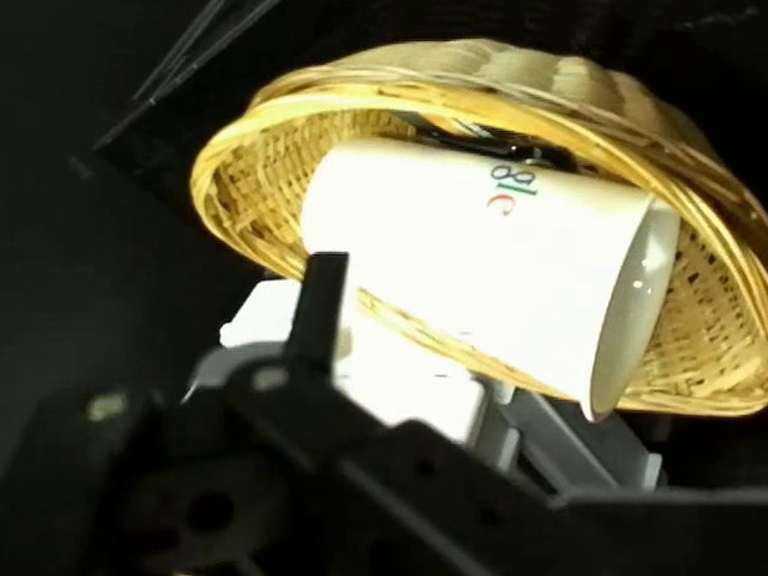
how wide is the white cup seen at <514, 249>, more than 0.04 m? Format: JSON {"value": true}
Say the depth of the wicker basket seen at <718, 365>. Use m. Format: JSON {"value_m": 0.335}
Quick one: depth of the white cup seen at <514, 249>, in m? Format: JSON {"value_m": 0.315}
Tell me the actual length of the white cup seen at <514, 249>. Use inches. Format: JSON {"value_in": 5.6}
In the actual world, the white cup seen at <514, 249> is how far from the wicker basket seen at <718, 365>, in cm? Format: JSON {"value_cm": 9.1}
